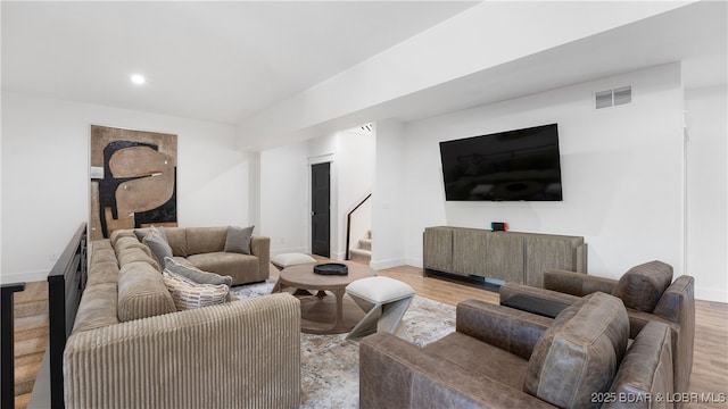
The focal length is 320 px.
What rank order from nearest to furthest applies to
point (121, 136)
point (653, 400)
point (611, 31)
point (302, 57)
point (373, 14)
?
1. point (653, 400)
2. point (611, 31)
3. point (373, 14)
4. point (302, 57)
5. point (121, 136)

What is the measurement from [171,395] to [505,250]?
381 cm

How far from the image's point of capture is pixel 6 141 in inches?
174

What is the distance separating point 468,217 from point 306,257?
2.59 metres

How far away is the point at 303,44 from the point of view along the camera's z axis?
10.4 feet

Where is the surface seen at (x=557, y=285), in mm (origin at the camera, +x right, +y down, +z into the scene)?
(1621, 680, 2650)

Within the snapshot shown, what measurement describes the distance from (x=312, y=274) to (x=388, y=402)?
196 cm

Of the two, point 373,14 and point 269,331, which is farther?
point 373,14

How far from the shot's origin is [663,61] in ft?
10.0

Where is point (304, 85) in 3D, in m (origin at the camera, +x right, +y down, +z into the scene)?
(-0.81, -1.61, 4.29)

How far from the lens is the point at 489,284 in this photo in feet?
14.8

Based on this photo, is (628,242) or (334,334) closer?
(334,334)

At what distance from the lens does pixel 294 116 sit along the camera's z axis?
4730 millimetres

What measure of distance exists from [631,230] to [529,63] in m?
2.34

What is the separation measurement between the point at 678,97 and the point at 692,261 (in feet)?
6.75

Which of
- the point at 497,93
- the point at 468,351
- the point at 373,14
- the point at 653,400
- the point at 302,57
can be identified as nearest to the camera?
the point at 653,400

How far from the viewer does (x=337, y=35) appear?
3.01 meters

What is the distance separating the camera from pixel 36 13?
2607mm

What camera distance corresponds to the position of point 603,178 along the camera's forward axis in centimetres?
365

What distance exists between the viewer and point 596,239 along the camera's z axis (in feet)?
12.2

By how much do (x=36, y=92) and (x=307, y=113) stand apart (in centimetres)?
383

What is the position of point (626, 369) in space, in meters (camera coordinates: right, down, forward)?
(0.78, 0.49, 0.94)

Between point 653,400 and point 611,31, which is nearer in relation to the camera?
point 653,400
